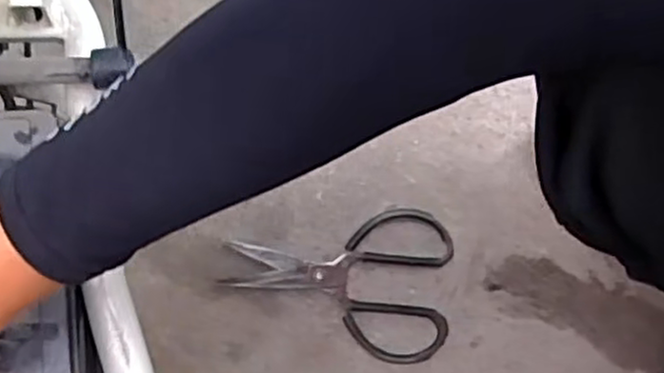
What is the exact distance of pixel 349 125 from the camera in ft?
0.958

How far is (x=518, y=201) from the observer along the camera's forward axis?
69.4 centimetres

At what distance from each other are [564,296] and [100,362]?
1.417 ft

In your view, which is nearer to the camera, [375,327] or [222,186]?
[222,186]

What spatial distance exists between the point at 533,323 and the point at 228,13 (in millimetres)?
493

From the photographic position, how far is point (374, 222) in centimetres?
68.7

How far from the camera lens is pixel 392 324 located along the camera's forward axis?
0.666 m

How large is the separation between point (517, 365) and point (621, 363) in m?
0.095

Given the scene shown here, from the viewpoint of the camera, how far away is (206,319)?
26.34 inches

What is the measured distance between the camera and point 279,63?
0.884ft

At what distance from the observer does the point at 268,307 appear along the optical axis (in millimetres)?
672

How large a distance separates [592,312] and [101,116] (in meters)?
0.528

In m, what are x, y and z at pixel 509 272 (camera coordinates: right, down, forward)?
(0.168, 0.082, 0.678)

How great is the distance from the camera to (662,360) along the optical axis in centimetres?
65.5

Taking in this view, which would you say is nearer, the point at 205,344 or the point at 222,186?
the point at 222,186

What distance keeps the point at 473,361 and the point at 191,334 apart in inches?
10.39

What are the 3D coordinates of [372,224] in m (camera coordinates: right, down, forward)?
(0.039, 0.036, 0.687)

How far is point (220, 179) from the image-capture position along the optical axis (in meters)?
0.290

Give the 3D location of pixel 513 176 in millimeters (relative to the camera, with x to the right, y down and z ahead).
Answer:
(176, -10, 696)

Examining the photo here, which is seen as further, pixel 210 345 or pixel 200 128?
pixel 210 345

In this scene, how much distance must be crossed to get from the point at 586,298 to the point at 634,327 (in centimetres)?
5.0
